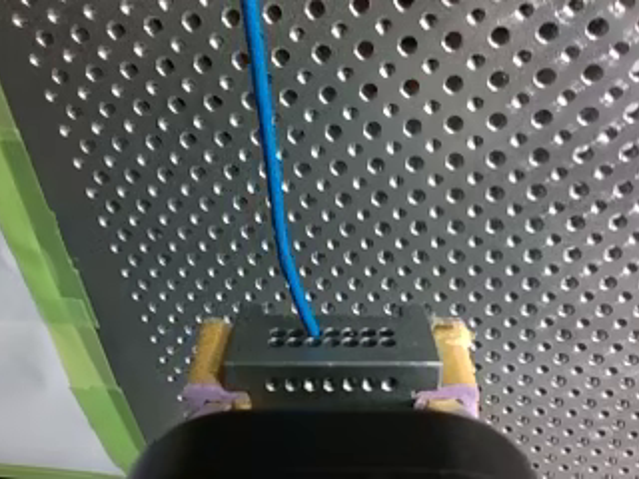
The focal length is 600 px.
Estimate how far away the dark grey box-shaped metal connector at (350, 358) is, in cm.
11.5
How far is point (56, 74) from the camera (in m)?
0.32
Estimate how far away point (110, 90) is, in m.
0.32
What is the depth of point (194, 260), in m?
0.38
